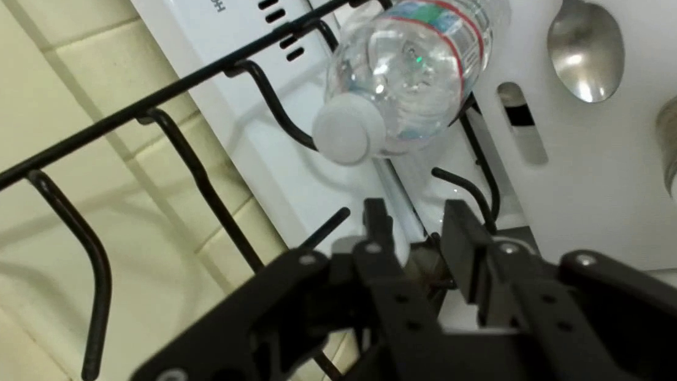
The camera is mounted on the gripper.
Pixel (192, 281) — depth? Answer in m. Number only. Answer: 0.319
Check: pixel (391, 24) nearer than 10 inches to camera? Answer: Yes.
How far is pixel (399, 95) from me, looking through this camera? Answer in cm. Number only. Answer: 19.4
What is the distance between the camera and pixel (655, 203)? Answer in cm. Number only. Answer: 33.6
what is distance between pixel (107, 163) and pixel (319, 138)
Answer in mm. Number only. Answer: 171
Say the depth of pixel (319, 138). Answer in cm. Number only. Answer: 18.8
